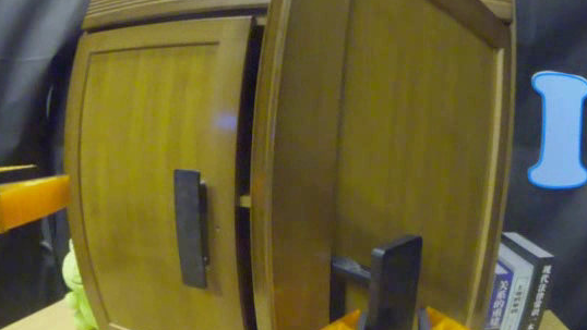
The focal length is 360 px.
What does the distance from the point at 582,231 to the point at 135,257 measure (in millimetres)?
850

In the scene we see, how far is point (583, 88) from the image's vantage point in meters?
0.56

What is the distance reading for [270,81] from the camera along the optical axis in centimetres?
14.5

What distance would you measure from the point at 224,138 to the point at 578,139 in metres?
0.71

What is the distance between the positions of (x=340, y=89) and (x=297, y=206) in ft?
0.22

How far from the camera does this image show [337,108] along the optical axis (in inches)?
6.61

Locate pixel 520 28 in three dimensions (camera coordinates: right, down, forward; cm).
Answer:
(47.4, -35.2, 59.3)

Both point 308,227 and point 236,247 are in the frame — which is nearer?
point 308,227

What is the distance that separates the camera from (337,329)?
0.13m

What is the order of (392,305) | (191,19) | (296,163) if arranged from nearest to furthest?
(392,305), (296,163), (191,19)

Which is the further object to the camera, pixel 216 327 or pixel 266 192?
pixel 216 327

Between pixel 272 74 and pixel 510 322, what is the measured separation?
545 mm

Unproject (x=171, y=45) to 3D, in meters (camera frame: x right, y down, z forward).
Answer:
(-0.145, -0.149, 0.360)

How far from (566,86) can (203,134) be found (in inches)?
28.79

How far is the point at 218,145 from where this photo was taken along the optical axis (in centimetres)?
36.0

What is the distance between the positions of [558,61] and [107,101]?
83.9cm

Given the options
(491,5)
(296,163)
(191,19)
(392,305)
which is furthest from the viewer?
(191,19)

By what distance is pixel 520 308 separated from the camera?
1.355 feet

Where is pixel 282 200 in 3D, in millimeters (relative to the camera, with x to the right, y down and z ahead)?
(-5, 17, 150)

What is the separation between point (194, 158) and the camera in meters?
0.37

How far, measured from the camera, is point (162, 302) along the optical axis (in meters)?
0.40

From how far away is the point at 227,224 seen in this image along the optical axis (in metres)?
0.37

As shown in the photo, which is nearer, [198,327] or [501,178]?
[501,178]
